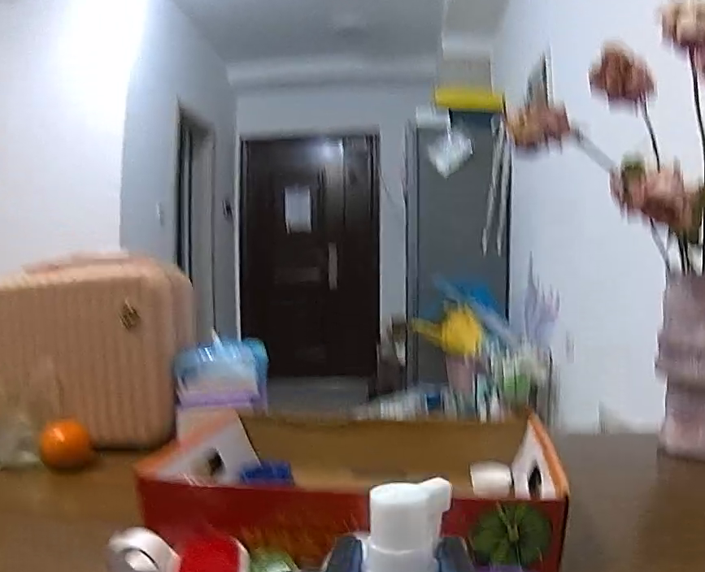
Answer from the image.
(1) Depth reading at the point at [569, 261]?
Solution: About 2.0 m.
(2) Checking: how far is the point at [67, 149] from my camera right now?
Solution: About 2.9 m.
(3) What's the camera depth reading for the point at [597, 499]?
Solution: About 0.5 m.
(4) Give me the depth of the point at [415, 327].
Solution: About 3.0 m.
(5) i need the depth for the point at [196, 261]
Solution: About 4.3 m.
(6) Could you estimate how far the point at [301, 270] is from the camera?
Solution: About 5.0 m.
